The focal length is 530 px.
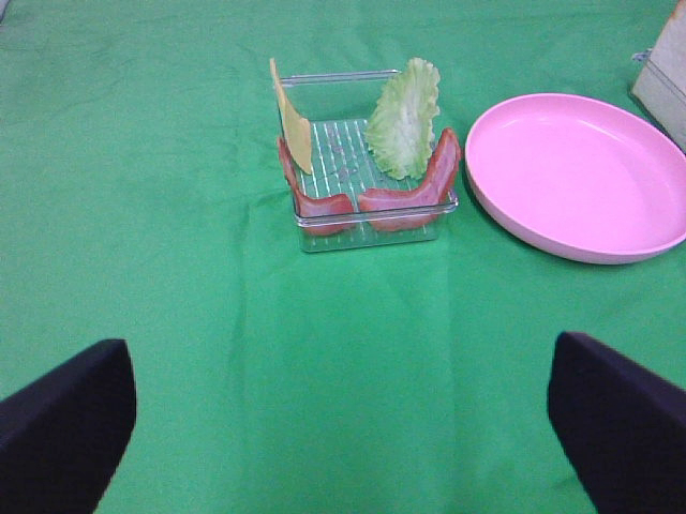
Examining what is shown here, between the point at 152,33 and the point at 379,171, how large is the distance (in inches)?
13.69

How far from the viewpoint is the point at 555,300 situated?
1.412 feet

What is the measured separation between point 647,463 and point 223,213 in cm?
41.7

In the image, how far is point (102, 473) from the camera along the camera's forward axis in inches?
4.17

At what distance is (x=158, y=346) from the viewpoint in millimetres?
388

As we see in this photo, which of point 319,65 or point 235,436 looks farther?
point 319,65

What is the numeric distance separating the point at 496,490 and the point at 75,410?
1.024 ft

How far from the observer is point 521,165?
523mm

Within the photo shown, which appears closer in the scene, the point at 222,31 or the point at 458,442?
the point at 458,442

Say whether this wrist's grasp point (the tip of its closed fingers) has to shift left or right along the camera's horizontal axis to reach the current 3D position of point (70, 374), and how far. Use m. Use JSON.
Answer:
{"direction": "left", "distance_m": 0.049}

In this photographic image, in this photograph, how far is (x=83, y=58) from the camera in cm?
60.6

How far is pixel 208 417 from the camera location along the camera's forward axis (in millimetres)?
357

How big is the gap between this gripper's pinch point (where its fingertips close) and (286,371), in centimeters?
27.1

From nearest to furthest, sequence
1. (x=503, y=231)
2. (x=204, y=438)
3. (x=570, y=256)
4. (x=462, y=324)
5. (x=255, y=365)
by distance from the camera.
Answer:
1. (x=204, y=438)
2. (x=255, y=365)
3. (x=462, y=324)
4. (x=570, y=256)
5. (x=503, y=231)

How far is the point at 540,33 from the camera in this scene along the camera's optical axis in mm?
689

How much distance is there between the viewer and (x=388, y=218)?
0.438 meters

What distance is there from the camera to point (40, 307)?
15.87 inches

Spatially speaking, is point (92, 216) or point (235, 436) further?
point (92, 216)

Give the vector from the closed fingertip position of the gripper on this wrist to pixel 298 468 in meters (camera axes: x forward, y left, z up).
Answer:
(0.220, 0.027, -0.119)

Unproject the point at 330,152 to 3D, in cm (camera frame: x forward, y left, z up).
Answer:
(52.7, 1.0, 8.1)

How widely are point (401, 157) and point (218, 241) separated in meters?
0.186

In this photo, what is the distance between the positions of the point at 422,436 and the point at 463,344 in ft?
0.258

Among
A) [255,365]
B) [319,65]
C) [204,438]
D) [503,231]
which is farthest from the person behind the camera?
[319,65]

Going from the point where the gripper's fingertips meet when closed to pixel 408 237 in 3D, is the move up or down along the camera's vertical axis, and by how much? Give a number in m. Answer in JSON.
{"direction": "up", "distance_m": 0.028}

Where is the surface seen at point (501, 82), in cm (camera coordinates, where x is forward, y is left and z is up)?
(61.6, -18.6, 17.4)

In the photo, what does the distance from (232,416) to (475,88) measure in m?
0.444

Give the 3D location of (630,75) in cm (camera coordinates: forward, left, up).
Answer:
(63.8, -34.6, 18.9)
